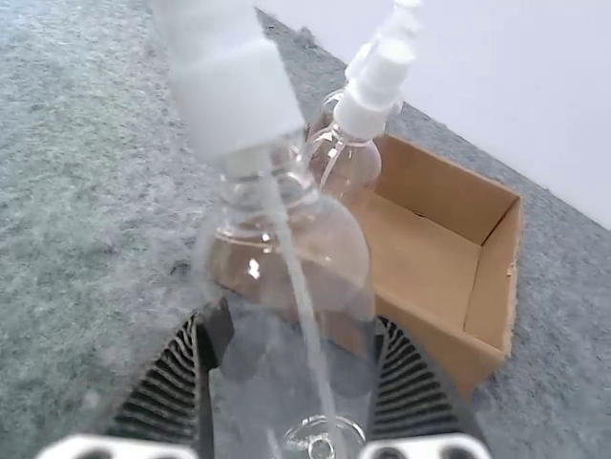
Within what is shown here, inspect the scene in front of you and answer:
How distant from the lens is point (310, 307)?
105mm

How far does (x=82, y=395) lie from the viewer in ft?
0.619

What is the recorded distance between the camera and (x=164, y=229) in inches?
10.61

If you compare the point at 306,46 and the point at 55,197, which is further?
the point at 306,46

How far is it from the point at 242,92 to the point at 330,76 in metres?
0.444

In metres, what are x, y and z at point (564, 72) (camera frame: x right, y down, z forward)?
(0.231, -0.146, 0.398)

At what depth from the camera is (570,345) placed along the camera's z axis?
0.291m

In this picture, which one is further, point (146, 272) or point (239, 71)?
point (146, 272)

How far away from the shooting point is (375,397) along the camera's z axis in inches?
3.71

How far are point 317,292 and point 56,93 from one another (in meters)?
0.336

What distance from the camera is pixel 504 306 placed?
231 mm

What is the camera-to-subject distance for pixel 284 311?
106 millimetres

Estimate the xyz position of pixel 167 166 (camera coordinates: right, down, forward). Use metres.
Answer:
(-0.106, -0.046, 0.313)

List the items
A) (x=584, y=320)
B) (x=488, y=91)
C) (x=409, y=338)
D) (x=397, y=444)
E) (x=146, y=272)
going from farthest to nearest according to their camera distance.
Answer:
(x=488, y=91) → (x=584, y=320) → (x=146, y=272) → (x=409, y=338) → (x=397, y=444)

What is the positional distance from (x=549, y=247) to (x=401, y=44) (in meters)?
0.273

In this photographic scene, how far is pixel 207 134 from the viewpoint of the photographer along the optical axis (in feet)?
0.297

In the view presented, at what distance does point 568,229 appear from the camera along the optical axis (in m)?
0.399

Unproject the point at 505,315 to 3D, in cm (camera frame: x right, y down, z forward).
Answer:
(9.9, 4.4, 22.4)

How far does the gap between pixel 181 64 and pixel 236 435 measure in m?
0.163

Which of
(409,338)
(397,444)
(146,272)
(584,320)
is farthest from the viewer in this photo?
(584,320)

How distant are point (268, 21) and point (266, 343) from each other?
0.561 m

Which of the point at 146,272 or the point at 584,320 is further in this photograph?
the point at 584,320
